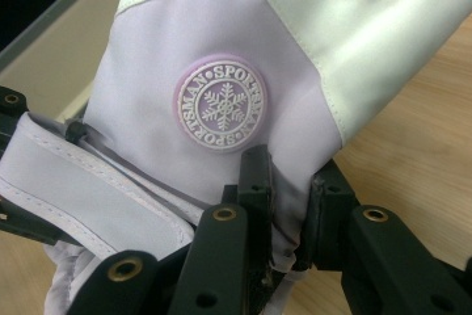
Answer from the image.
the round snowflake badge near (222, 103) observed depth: 3.4 inches
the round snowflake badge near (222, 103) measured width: 1.0 inches
